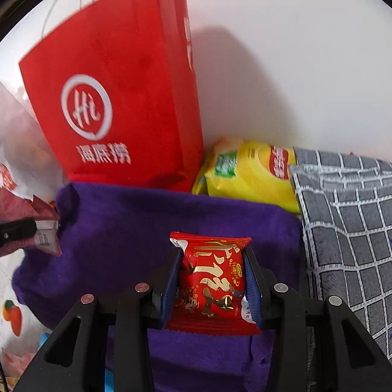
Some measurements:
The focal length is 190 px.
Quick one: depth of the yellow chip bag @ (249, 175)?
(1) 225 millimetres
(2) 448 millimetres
1
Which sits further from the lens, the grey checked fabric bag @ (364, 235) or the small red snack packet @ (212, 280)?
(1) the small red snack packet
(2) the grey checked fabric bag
2
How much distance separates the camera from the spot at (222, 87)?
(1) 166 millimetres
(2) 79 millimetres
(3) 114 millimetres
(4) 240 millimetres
4
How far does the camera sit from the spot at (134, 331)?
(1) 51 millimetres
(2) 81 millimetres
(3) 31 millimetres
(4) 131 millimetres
1
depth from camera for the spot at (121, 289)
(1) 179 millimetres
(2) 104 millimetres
1
